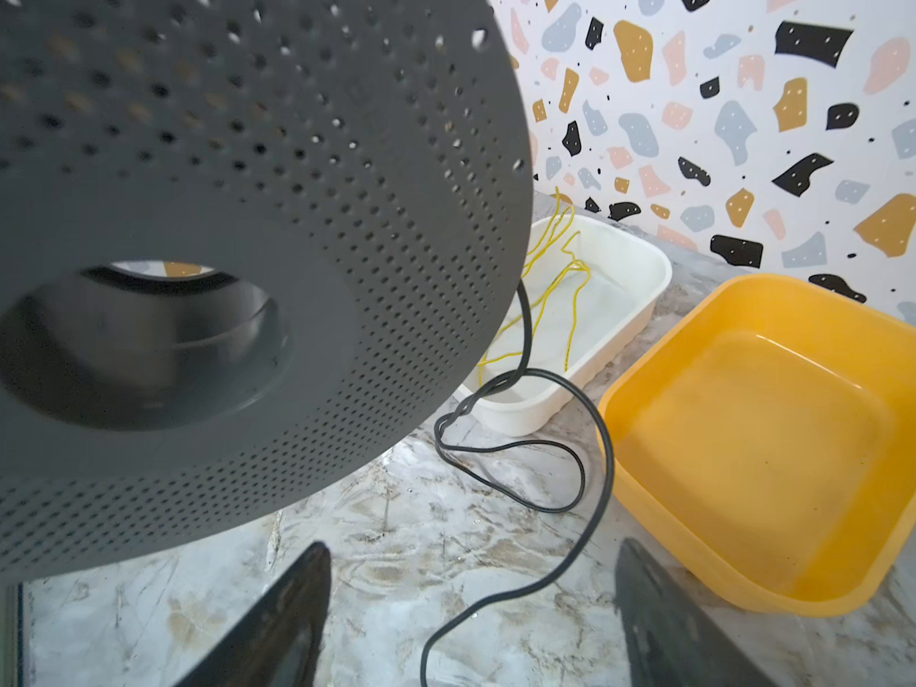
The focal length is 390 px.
Please say which way the drilled metal plate at pixel column 289, row 144 must be moved horizontally for it to be centred in this photo. right
For the orange-yellow plastic tub at pixel column 789, row 416, the stationary target, which direction must the drilled metal plate at pixel column 289, row 144 be moved horizontally in the image? right
Does the drilled metal plate at pixel column 289, row 144 need to move down or up in the image so that it reaches the orange-yellow plastic tub at pixel column 789, row 416? down
